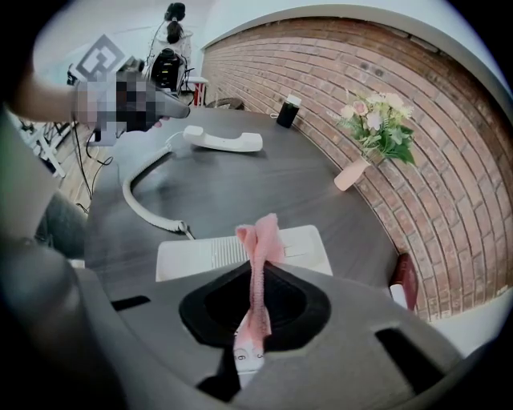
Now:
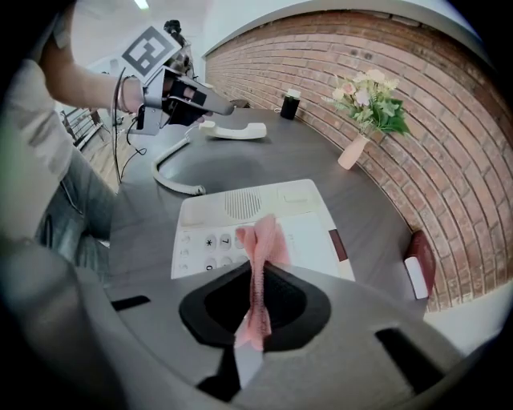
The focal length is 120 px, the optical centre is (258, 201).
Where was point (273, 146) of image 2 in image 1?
[268, 161]
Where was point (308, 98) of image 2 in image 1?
[307, 107]
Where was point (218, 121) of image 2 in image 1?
[206, 127]
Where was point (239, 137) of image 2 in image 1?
[231, 148]
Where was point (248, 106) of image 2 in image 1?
[242, 106]
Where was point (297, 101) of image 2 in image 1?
[297, 109]
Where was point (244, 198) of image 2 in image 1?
[235, 249]
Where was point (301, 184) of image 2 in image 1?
[302, 230]
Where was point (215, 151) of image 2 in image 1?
[200, 165]
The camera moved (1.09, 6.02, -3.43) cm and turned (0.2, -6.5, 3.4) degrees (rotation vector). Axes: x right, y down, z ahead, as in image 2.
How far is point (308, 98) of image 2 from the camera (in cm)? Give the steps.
In image 1: (307, 107)
Lens distortion: too large to triangulate
Depth ≈ 52.3 cm
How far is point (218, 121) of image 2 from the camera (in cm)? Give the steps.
In image 1: (206, 127)
Lens distortion: too large to triangulate
Depth ≈ 41.8 cm
